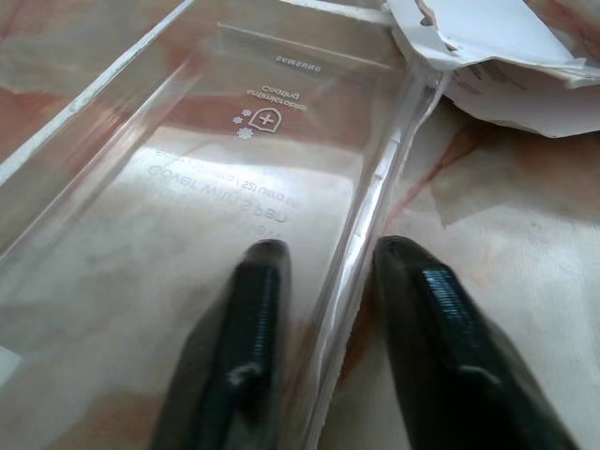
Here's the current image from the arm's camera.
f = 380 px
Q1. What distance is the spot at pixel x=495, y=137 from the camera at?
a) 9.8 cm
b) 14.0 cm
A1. b)

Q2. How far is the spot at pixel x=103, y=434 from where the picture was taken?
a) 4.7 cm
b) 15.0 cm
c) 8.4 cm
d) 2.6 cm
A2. c)

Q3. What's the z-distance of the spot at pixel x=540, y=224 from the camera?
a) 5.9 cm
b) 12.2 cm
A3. b)

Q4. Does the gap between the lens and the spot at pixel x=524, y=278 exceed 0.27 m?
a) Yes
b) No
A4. b)

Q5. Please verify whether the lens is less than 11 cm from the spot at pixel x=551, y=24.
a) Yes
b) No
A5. b)

